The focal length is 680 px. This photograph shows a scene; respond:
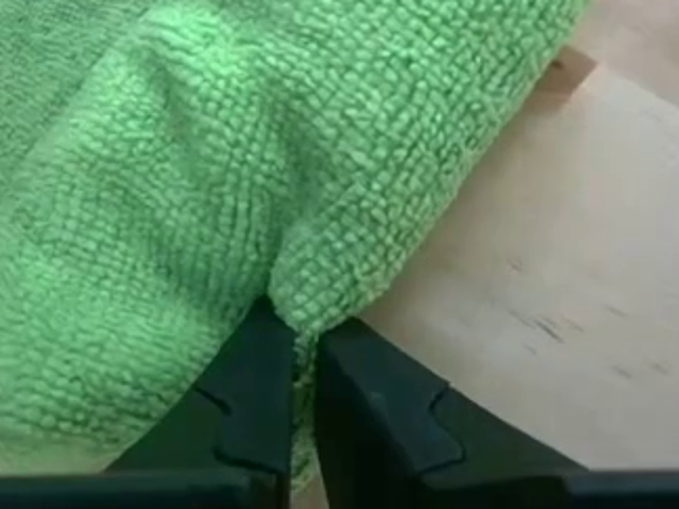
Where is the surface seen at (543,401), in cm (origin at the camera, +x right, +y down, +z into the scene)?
(2.8, 2.1, 10.3)

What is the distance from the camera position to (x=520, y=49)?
0.101 m

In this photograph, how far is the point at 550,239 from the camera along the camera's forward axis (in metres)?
0.106

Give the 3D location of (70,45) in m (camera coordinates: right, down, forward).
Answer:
(-0.057, -0.044, 0.135)

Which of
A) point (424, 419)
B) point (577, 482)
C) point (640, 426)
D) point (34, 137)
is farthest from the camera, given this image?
point (34, 137)

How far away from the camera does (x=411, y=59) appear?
9.7 cm

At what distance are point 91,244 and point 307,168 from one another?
0.037 metres

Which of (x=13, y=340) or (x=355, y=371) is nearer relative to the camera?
(x=355, y=371)

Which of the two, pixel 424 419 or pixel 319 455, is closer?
pixel 424 419

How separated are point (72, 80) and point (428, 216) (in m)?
0.081

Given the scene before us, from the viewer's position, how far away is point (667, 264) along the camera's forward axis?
0.331 ft

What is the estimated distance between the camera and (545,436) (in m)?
0.102

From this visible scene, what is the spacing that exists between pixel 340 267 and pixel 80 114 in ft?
0.167

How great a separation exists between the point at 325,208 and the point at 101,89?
0.044 m

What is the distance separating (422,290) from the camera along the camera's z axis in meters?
0.111

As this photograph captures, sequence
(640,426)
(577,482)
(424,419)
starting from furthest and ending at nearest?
(640,426)
(424,419)
(577,482)

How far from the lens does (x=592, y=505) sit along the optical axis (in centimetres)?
4.0

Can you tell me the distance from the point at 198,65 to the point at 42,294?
0.044m

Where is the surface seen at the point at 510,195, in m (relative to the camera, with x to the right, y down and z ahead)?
(0.026, -0.009, 0.109)

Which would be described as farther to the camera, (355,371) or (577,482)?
(355,371)

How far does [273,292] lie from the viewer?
101 millimetres

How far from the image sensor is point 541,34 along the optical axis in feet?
0.334

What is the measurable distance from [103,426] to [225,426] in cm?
4.8
